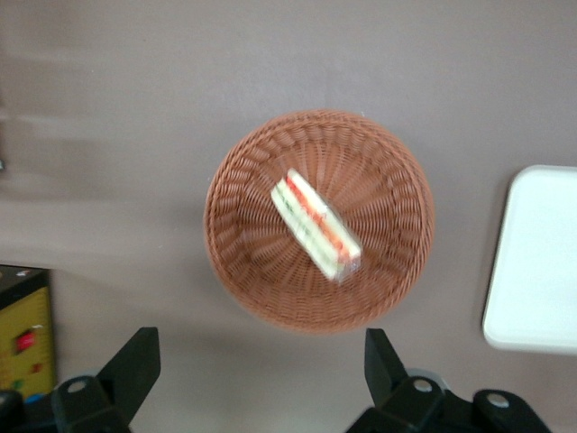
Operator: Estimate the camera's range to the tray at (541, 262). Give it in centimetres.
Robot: about 49.7 cm
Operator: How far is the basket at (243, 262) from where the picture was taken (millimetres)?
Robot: about 491 mm
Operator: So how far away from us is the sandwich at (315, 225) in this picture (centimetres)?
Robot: about 40.2 cm
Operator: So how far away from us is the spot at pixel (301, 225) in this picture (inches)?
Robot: about 16.1 in
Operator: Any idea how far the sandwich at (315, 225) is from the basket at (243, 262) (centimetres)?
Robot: about 14.0 cm
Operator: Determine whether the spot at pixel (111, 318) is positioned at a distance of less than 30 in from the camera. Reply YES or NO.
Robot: YES
